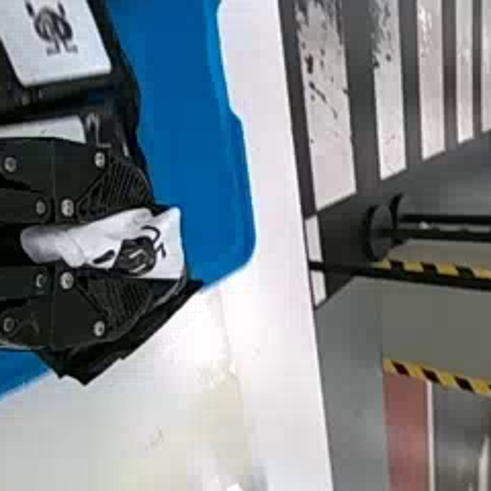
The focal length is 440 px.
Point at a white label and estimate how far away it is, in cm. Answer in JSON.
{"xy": [48, 27], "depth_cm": 26.2}
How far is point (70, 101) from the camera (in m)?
0.279
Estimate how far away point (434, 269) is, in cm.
241.1
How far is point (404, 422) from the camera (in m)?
3.204
